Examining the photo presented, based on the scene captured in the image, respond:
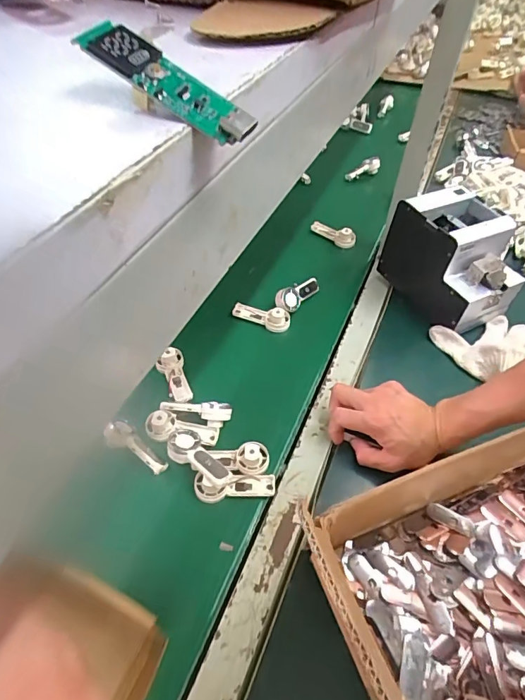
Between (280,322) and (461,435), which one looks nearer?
(461,435)

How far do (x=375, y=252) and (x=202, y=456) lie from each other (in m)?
0.563

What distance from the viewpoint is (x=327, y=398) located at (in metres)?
0.615

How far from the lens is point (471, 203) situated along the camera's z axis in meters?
0.703

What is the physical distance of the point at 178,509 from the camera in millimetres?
499

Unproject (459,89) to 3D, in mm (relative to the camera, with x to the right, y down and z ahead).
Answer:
(674, -895, 1510)

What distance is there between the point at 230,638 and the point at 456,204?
2.187 feet

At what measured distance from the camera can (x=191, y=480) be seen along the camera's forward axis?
0.524 metres

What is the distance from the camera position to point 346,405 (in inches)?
21.74

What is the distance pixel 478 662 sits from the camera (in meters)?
0.393

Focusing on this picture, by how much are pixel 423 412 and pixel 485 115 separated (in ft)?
4.085

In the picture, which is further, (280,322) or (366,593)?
(280,322)

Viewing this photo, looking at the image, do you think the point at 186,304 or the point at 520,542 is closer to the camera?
the point at 186,304

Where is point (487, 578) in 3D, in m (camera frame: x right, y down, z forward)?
(0.221, 0.225, 0.432)

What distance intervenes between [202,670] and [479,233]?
2.100ft

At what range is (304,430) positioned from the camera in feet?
1.893

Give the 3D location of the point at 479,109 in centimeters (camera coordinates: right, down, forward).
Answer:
(68.3, -75.7, 138.6)

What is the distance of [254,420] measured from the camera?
0.651 meters

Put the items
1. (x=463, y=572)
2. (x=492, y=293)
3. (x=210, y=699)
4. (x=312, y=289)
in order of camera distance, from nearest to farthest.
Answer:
(x=210, y=699)
(x=463, y=572)
(x=492, y=293)
(x=312, y=289)

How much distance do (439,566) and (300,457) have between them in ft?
0.620

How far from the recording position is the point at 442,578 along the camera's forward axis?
1.408 feet

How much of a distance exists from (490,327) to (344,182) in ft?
1.738

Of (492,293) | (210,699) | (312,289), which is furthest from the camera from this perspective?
(312,289)
